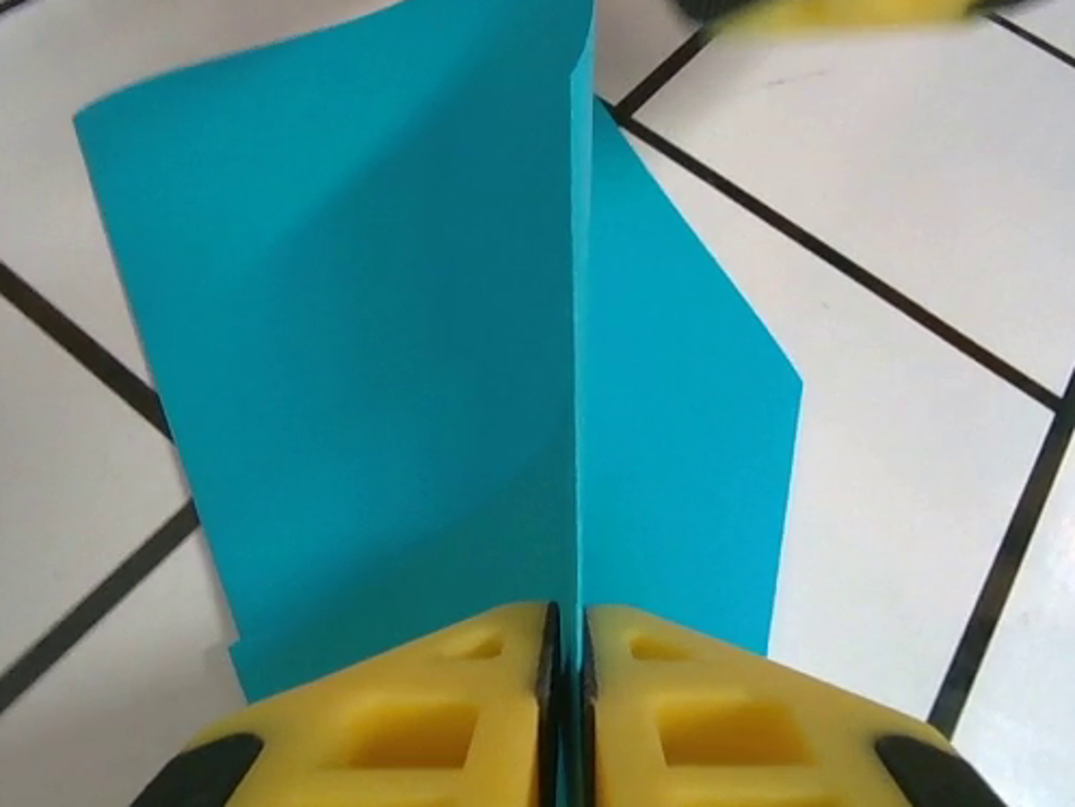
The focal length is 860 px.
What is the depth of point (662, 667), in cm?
7.5
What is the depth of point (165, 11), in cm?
16.5
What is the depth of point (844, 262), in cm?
16.2
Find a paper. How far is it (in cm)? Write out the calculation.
Pixel: (466, 381)
Edge pixels: (167, 411), (704, 251)
Apparent size = sqrt((704 - 167)**2 + (411 - 251)**2) = 560 px
Physical size ~ 9.3 cm
Depth = focal length * physical size / apparent size = 860 * 9.3 / 560 = 14.3 cm
